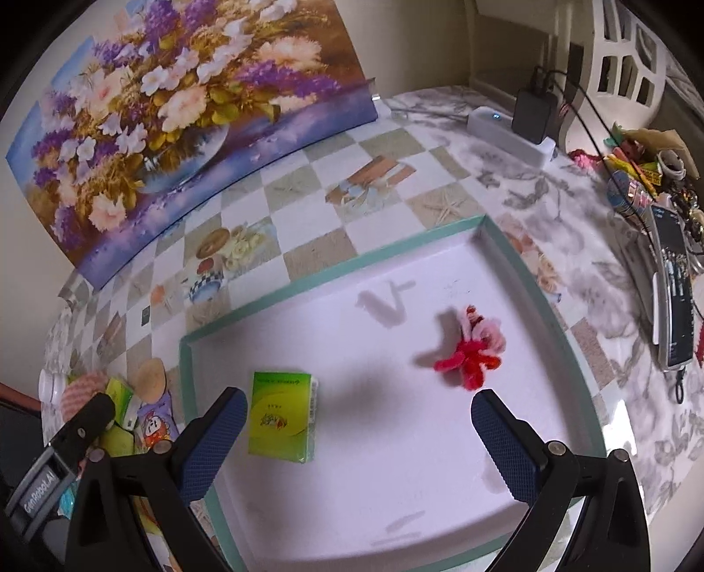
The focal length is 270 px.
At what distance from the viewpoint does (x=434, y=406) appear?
17.5 cm

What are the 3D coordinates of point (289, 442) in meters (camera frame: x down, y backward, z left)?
(0.090, -0.163, 0.045)

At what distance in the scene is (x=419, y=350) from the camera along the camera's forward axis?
0.193 meters

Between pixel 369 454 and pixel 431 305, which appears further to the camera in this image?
pixel 431 305

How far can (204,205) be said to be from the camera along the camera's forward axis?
0.331 m

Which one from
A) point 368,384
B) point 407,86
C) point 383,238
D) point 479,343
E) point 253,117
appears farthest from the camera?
point 407,86

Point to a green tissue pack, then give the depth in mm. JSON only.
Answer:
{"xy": [282, 416], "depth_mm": 170}

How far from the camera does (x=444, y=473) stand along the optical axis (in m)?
0.155

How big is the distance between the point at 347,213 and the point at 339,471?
0.761 feet

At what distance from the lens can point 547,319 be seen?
16.2 cm

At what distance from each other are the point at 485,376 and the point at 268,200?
293 millimetres

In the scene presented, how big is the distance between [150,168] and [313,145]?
0.245m

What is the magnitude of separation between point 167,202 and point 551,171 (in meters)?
0.529

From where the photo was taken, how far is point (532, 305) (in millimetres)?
175

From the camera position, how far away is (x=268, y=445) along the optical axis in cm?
16.5

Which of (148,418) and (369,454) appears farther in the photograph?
(148,418)

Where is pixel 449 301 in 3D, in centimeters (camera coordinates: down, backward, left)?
(-0.6, -20.2, -7.2)

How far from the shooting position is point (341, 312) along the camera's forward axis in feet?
0.713
